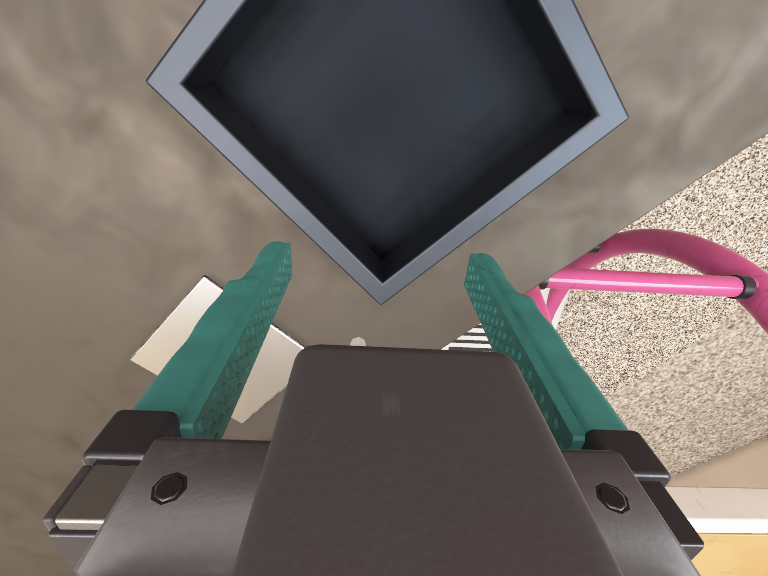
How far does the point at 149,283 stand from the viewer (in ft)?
1.031

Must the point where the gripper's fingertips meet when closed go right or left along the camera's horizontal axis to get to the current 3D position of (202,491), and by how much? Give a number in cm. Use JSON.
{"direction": "left", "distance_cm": 2.5}

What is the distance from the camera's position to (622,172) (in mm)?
277

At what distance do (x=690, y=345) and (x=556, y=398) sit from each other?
1.834 metres

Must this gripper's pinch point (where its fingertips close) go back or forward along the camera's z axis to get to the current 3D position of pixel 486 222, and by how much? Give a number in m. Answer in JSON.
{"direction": "forward", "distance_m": 0.079}

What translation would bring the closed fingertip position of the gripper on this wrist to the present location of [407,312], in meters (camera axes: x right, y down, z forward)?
(0.023, 0.034, 0.167)

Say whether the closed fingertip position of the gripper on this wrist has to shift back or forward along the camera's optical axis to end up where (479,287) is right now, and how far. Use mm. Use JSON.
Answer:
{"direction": "back", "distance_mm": 19}

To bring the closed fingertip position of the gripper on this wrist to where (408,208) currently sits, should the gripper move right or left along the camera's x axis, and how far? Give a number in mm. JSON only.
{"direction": "right", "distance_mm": 21}

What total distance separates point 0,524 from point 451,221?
71.0 cm

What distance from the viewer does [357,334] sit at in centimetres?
34.6

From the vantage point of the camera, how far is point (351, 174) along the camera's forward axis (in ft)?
0.892

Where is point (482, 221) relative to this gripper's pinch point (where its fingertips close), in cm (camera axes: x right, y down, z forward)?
(6.9, -3.4, 7.8)

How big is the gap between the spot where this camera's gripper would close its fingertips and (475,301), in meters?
0.046

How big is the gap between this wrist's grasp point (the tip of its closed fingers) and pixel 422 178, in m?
0.132

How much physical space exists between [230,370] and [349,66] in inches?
8.71

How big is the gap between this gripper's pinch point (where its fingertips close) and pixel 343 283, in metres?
0.154

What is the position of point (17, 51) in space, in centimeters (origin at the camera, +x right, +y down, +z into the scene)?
(-23.3, -15.0, 23.0)

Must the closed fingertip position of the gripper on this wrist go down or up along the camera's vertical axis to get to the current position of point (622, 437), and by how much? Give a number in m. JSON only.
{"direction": "down", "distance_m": 0.043}

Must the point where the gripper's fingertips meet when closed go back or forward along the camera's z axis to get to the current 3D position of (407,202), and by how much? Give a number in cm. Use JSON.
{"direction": "forward", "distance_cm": 11.5}

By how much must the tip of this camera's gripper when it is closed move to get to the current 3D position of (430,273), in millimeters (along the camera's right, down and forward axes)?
(42, -2, 148)
